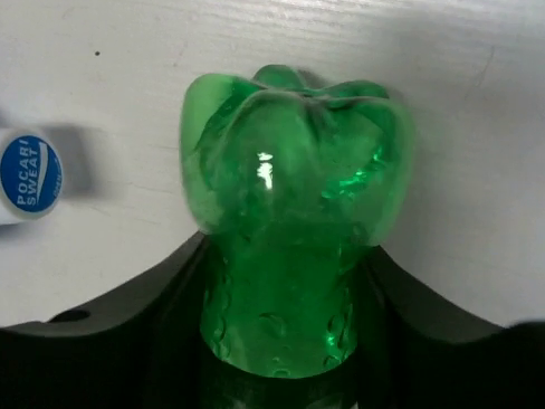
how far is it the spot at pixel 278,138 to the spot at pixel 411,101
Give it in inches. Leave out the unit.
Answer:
2.3
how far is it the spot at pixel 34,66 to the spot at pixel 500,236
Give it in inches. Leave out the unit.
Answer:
7.0
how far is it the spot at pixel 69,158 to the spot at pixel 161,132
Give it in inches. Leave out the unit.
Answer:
1.6
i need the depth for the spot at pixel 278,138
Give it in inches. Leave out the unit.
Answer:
4.0
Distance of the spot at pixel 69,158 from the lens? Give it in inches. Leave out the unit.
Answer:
6.9
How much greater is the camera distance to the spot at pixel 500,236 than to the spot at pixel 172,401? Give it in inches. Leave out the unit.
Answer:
2.2
